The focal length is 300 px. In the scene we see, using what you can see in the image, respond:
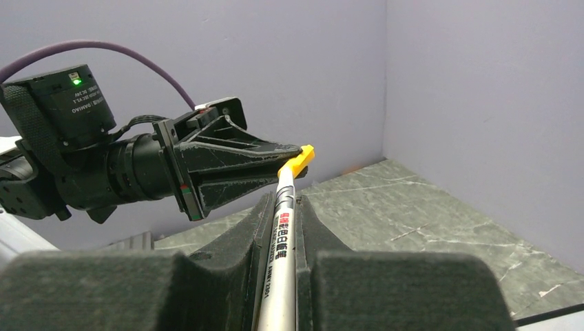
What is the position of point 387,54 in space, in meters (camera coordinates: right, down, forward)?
(0.246, -0.300, 0.814)

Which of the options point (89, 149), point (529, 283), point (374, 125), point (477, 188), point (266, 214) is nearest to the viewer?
point (266, 214)

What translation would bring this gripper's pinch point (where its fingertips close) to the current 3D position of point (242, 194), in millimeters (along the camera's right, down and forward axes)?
(-34, 3, 68)

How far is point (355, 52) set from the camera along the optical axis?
0.777 m

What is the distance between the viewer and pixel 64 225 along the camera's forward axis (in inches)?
26.20

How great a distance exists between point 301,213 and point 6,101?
22.6cm

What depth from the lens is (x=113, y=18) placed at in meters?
0.548

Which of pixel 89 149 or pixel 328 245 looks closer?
pixel 328 245

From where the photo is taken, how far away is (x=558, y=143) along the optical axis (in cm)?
49.5

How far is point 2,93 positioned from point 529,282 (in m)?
0.726

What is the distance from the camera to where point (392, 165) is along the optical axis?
35.10 inches

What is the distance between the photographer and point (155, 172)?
236mm

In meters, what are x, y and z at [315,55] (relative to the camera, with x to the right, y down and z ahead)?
(0.045, -0.268, 0.737)

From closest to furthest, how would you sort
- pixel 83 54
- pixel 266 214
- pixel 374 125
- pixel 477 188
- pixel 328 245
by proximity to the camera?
pixel 328 245 < pixel 266 214 < pixel 83 54 < pixel 477 188 < pixel 374 125

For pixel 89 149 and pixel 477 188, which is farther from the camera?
pixel 477 188

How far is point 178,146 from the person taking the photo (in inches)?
8.08

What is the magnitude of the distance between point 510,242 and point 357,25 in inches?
23.46

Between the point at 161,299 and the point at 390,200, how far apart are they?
0.766 metres

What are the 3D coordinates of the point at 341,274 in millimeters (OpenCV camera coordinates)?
(5, 12, 33)

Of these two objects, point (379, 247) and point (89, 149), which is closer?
point (89, 149)

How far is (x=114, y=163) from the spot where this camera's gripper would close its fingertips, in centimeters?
17.1

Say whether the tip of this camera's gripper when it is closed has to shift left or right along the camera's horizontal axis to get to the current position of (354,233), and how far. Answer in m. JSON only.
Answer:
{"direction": "right", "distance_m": 0.133}

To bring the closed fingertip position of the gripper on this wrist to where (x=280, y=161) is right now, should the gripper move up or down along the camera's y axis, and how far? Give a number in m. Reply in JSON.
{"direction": "up", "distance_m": 0.020}

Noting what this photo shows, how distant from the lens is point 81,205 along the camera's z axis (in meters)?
0.256

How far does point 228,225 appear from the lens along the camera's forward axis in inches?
29.16

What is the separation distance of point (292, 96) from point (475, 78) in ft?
1.328

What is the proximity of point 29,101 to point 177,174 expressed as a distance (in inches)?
4.35
